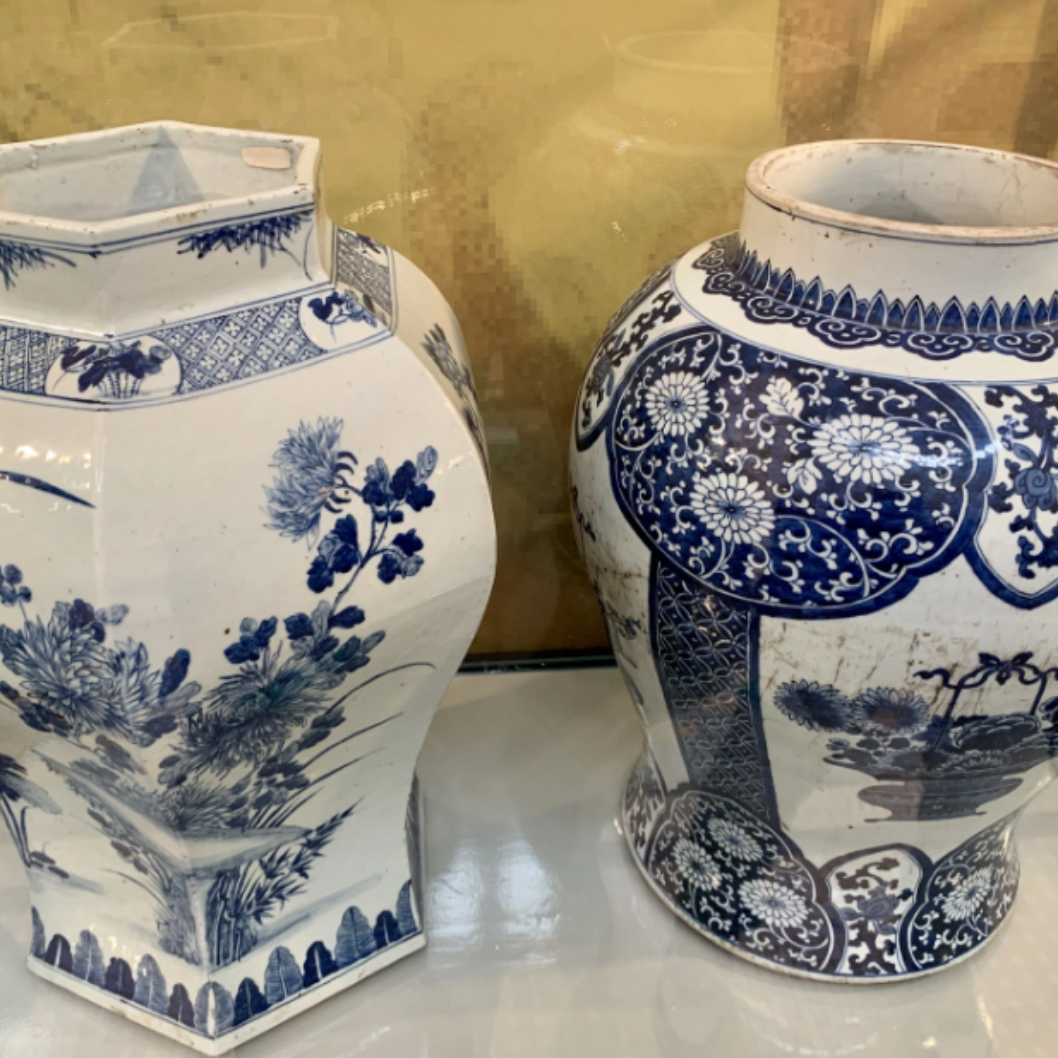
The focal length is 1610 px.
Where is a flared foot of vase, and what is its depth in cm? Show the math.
Pixel: (815, 897)
Endpoints: (630, 849), (1000, 928)
Size in the image = sqrt((1000 - 630)**2 + (928 - 849)**2) = 378 px
Real size ~ 22.0 cm
Distance from the camera = focal length * real size / size in the image = 1610 * 22.0 / 378 = 93.7 cm
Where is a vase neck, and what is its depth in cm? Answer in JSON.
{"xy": [126, 225], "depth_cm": 70.3}
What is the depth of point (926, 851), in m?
0.90
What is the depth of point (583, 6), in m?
1.00
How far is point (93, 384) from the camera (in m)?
0.71
